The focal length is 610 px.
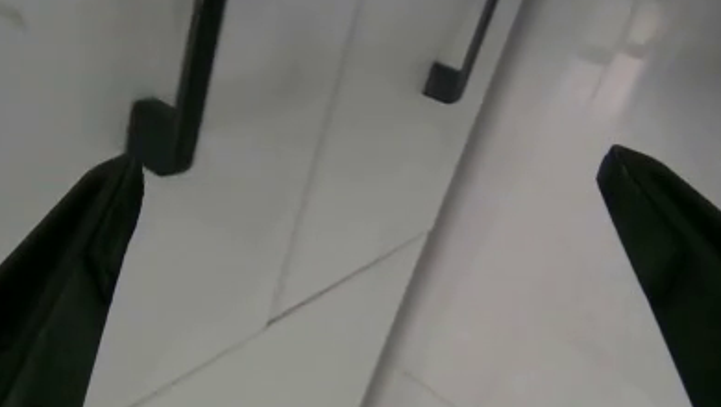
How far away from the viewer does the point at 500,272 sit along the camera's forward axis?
61.7cm

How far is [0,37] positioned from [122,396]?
159 millimetres

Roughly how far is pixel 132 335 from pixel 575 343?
0.463 m

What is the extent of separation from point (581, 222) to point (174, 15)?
46.4 centimetres

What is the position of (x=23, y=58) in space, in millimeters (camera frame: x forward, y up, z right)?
(157, 38, -88)

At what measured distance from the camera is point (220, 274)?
0.895 feet

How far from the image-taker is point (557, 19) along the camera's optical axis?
42.6cm

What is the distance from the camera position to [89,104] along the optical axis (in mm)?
179

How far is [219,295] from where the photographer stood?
27.9cm

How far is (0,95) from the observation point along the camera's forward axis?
6.20 inches

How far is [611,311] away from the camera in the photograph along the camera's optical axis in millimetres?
564

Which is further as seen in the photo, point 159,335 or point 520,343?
point 520,343

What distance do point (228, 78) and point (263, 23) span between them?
2.4cm

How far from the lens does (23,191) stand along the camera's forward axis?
17.5cm

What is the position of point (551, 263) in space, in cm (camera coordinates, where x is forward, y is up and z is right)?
(58.7, -5.8, 18.2)

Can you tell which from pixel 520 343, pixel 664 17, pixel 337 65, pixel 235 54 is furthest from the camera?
pixel 520 343

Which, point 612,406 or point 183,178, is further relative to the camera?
point 612,406

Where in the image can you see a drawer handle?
(209, 21)
